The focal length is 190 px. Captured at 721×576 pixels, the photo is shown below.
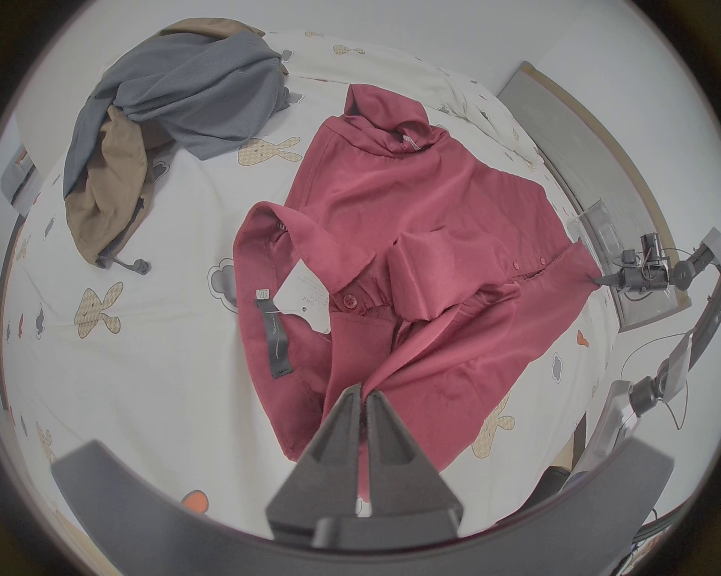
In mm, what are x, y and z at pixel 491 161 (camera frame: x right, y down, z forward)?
(314, -307, 361)

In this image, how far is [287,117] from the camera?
0.742ft

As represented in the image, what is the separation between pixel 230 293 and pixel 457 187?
0.292m

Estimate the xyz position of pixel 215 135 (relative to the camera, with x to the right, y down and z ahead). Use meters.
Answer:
(-0.173, -0.184, 0.160)

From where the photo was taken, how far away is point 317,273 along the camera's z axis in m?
0.135

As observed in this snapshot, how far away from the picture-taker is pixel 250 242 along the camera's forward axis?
125 mm

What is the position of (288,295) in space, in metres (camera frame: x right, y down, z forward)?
(-0.053, 0.005, 0.139)

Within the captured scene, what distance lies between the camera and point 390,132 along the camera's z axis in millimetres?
218

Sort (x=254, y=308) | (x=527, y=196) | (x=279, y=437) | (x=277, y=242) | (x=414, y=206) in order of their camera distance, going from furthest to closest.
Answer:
1. (x=527, y=196)
2. (x=414, y=206)
3. (x=277, y=242)
4. (x=254, y=308)
5. (x=279, y=437)

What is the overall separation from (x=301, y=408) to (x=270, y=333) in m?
0.052

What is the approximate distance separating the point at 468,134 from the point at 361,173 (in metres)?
0.444

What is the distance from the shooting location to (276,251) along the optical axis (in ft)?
0.472

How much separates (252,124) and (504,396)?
1.360 feet

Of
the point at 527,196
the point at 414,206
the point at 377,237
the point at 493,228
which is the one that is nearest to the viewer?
the point at 377,237

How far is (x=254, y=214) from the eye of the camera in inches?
4.69

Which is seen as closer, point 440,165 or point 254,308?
point 254,308

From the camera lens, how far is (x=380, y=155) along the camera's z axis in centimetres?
22.8

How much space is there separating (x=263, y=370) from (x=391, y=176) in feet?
0.719

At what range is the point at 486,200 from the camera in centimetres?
25.4

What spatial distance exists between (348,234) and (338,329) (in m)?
0.087

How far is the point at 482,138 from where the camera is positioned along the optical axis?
414 millimetres

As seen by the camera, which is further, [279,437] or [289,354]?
[289,354]

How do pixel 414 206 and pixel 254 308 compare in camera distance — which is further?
pixel 414 206
